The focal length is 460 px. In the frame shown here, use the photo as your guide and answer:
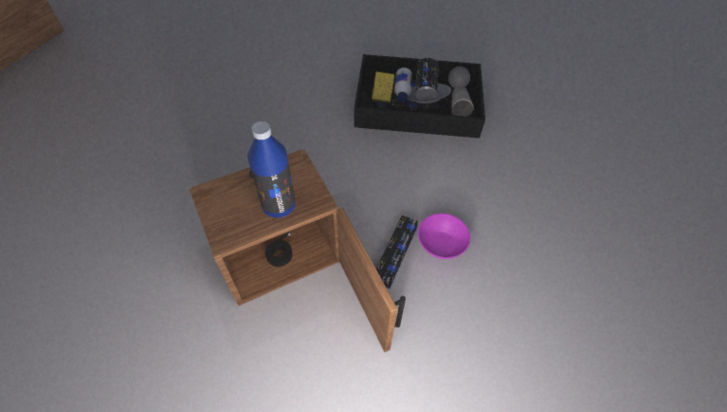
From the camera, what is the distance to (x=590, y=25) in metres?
1.723

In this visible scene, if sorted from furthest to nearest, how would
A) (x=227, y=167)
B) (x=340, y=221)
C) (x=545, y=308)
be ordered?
(x=227, y=167) → (x=545, y=308) → (x=340, y=221)

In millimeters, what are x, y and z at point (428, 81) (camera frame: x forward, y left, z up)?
(1331, -192, 367)

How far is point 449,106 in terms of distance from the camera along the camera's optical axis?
56.45 inches

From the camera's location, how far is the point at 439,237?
1145mm

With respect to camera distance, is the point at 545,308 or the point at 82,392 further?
the point at 545,308

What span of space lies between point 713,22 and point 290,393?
6.728 feet

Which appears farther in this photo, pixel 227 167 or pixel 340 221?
pixel 227 167

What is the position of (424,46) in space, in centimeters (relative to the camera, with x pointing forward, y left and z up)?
(162.5, -21.8, 57.4)

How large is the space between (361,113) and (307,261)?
484mm

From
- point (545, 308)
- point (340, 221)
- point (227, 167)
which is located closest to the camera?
point (340, 221)

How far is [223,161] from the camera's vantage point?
128.9cm

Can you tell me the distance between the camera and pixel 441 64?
145.8cm

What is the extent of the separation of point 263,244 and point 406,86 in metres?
0.634

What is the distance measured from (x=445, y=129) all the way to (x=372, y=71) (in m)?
0.348

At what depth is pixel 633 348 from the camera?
987mm

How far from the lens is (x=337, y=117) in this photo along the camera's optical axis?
140.2cm

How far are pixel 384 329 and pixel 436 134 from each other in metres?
0.679

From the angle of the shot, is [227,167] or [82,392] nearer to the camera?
[82,392]

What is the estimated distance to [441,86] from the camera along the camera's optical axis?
1.432 m

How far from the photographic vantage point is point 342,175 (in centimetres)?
126.7

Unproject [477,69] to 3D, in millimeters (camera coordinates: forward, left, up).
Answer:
(1460, -367, 440)

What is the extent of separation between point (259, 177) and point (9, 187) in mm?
852
